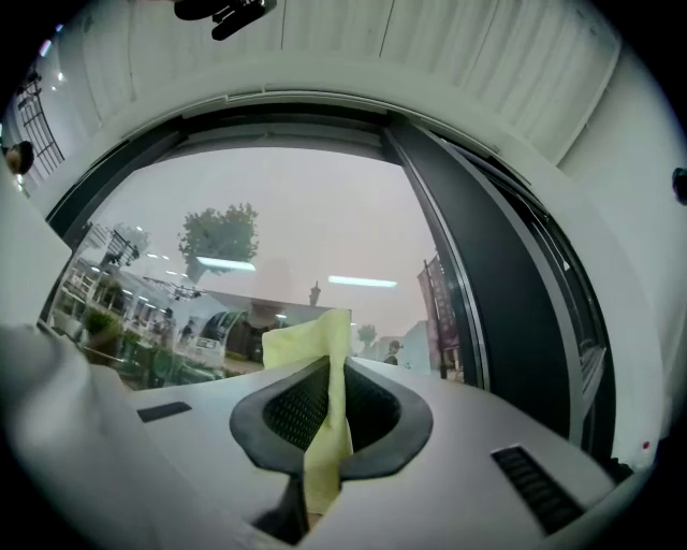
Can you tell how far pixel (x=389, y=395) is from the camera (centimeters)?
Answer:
7.4 centimeters
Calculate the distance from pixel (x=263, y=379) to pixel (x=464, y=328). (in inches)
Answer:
12.0 inches
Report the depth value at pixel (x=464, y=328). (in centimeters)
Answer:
23.7 centimeters
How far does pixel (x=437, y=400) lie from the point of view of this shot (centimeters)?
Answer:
6.8 centimeters
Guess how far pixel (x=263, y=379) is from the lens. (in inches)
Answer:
3.1 inches
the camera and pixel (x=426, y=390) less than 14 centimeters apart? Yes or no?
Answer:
Yes
